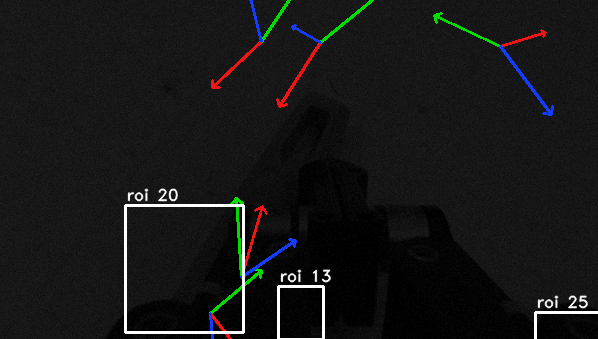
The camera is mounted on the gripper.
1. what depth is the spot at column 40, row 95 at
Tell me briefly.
0.136 metres or so.
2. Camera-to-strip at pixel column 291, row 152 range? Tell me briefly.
Looks like 0.115 metres.
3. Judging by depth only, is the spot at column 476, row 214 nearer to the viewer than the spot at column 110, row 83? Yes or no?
yes
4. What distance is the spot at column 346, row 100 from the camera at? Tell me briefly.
The spot at column 346, row 100 sits about 0.131 metres away.
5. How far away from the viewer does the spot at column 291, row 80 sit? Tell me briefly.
The depth is 0.135 metres.
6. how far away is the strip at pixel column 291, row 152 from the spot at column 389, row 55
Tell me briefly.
Around 0.055 metres, point to point.
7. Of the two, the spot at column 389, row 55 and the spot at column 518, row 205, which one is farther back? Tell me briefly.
The spot at column 389, row 55 is further away.
